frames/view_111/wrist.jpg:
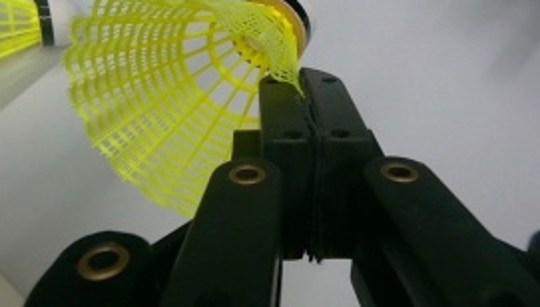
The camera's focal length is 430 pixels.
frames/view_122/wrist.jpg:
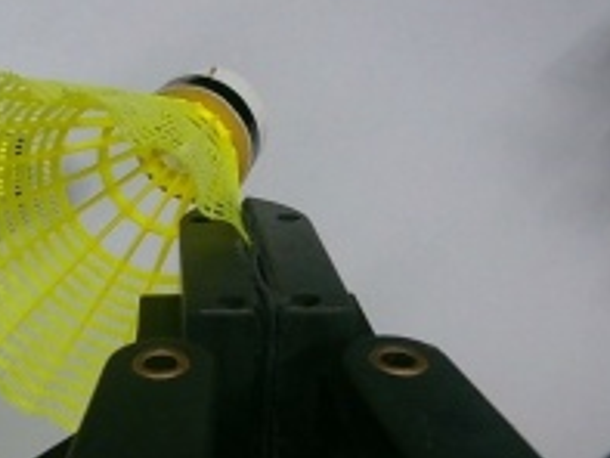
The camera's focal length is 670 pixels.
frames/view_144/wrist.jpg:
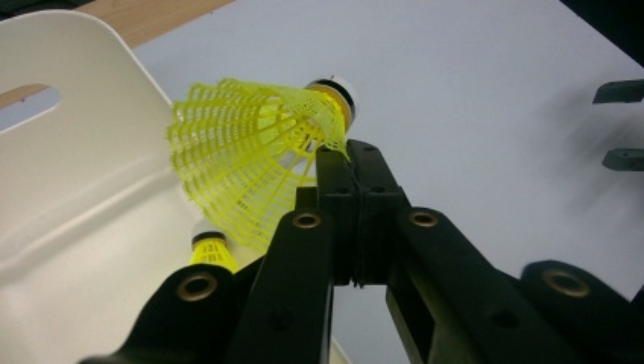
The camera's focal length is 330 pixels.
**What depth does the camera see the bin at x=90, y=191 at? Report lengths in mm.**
278

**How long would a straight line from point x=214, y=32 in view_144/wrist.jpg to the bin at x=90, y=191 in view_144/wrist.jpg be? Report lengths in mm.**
205

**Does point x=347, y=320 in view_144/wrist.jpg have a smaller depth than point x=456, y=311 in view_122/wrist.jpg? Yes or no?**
Yes

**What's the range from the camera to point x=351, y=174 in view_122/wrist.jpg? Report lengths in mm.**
326

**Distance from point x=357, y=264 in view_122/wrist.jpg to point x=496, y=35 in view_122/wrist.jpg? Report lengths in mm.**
163

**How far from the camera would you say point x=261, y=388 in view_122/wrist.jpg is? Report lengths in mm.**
87

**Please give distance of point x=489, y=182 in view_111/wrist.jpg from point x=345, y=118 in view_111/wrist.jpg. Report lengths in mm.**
211

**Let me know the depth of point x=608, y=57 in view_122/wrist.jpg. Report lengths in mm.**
405

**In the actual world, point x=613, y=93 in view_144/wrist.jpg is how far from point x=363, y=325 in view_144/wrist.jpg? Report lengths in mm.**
337

